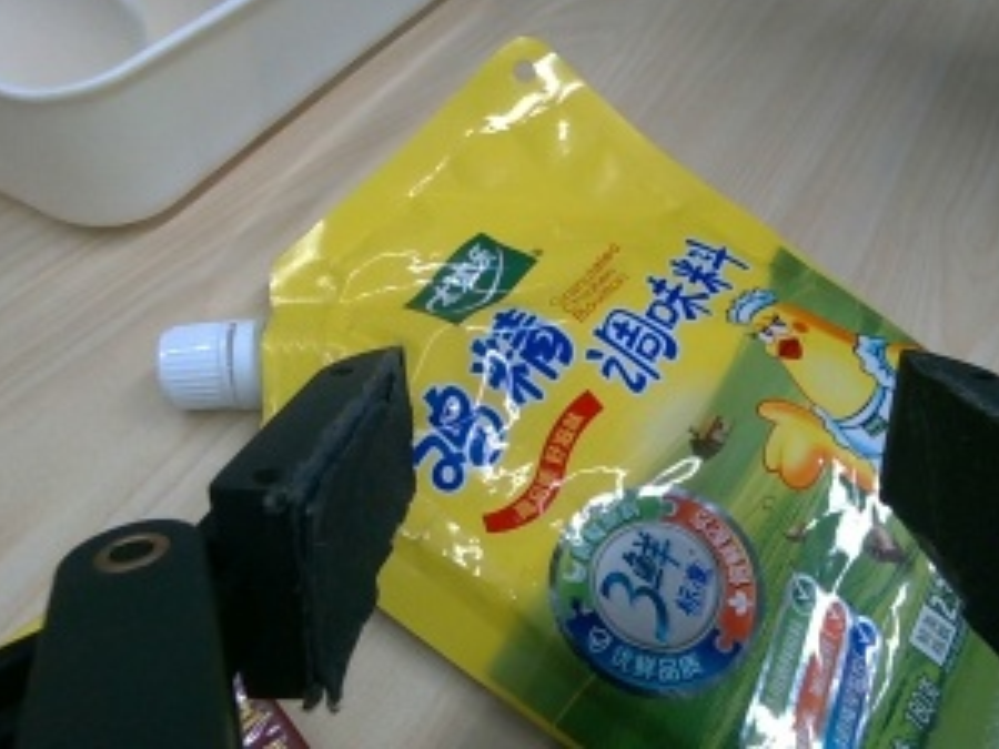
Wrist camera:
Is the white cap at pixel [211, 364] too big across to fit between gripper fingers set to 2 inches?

no

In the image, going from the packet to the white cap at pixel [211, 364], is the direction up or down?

up

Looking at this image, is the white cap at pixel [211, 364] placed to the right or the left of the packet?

left

